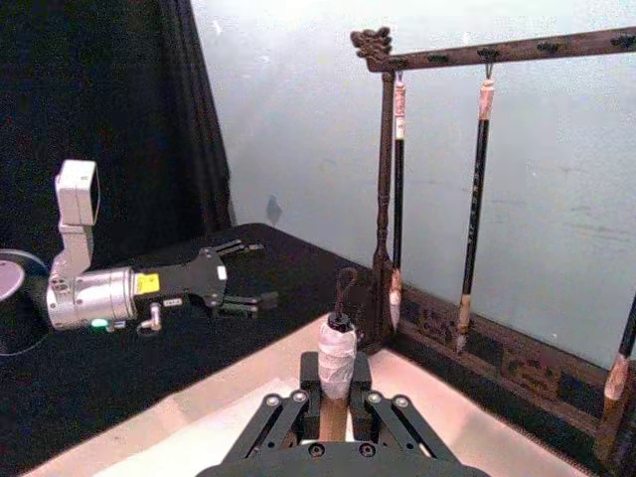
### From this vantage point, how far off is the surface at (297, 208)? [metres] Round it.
approximately 0.84 m

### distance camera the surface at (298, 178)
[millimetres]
approximately 804 mm

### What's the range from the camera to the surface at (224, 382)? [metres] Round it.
approximately 0.47 m

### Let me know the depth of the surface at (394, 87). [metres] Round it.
approximately 0.38 m

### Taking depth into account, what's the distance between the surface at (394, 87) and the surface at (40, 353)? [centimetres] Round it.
approximately 59 cm

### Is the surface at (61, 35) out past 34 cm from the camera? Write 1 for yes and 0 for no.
1

